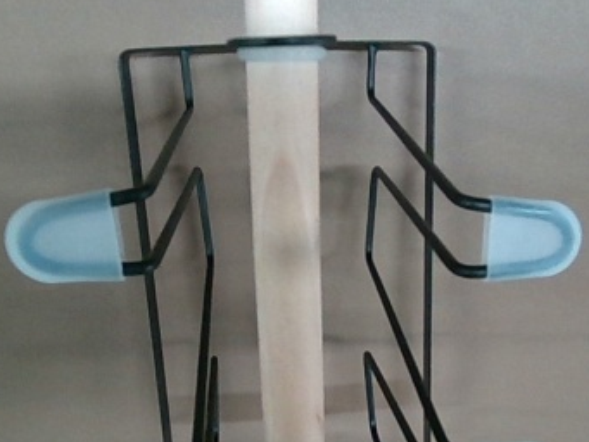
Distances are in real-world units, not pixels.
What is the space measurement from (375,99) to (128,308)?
0.16 metres

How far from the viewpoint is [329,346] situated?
346mm

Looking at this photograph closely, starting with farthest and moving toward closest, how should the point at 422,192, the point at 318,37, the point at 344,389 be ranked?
the point at 344,389 > the point at 422,192 > the point at 318,37

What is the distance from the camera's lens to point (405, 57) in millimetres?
305

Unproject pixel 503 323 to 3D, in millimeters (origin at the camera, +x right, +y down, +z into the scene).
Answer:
(111, 55, 347)

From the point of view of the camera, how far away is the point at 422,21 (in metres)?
0.30

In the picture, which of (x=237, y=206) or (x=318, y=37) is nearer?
(x=318, y=37)

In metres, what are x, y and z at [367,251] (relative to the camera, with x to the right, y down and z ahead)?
(0.036, 0.015, 0.328)

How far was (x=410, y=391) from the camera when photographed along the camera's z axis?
1.169ft

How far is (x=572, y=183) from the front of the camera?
1.066 feet

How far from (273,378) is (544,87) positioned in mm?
233

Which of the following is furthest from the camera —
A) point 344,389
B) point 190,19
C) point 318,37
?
point 344,389

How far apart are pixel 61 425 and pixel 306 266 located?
0.28 meters

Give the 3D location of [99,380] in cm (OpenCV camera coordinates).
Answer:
(-10.1, 8.3, 35.0)

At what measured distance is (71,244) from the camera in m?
0.15

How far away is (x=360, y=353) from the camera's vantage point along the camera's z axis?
13.71 inches

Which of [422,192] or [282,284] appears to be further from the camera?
[422,192]

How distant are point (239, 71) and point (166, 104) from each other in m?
0.04

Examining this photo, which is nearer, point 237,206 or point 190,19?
point 190,19

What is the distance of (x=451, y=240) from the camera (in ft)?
1.09

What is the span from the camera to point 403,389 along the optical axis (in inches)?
14.01

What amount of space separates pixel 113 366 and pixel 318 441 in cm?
23.0

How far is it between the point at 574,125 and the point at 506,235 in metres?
0.19
